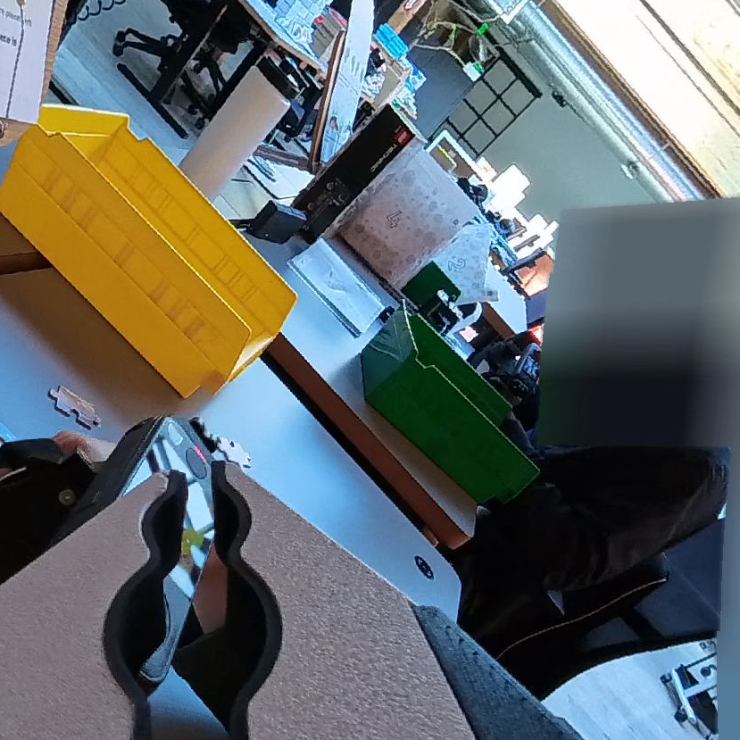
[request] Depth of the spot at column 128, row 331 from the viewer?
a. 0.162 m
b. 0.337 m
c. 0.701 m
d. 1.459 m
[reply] c. 0.701 m
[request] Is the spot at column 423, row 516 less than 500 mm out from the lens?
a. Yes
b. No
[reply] b. No
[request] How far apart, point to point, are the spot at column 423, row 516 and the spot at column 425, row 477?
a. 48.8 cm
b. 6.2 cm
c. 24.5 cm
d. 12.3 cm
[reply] b. 6.2 cm
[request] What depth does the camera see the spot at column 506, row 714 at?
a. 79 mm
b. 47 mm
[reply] a. 79 mm
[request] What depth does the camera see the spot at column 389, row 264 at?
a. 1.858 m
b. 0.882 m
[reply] a. 1.858 m
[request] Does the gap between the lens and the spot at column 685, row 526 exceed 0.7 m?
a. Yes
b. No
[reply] a. Yes
